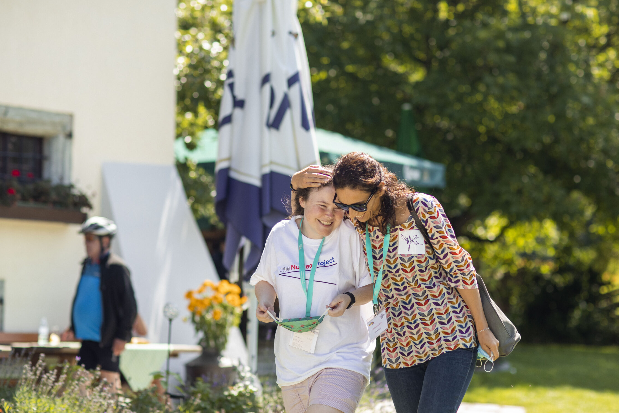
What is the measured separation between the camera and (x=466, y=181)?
2510 cm

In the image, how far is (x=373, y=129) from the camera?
25.8 meters

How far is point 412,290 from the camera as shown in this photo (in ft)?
21.6

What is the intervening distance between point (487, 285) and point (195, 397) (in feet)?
81.2

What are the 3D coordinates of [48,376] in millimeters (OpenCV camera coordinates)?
(-1536, 1000, 8648)

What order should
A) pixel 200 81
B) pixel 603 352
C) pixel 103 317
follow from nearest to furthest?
pixel 103 317 → pixel 200 81 → pixel 603 352

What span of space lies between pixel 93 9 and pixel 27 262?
270cm

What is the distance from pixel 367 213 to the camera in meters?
6.57

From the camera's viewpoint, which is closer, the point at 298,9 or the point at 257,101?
the point at 257,101

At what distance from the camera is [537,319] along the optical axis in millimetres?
34845

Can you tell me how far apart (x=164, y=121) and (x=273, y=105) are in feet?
11.3

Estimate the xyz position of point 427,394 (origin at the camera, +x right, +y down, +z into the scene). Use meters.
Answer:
(0.51, 0.82, 6.40)

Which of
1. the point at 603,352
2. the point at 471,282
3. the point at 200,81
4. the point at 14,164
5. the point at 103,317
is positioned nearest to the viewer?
the point at 471,282

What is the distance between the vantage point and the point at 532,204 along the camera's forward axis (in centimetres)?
2351

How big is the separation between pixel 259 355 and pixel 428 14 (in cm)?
1126

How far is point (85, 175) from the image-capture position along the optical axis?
44.7 feet

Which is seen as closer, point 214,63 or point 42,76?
point 42,76

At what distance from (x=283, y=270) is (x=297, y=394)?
564 millimetres

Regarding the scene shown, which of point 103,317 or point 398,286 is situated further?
point 103,317

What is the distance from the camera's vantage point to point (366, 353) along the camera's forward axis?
261 inches

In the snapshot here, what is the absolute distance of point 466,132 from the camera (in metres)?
25.9

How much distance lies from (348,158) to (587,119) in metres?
16.8

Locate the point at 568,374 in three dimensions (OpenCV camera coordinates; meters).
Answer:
(3.95, 2.56, 22.35)
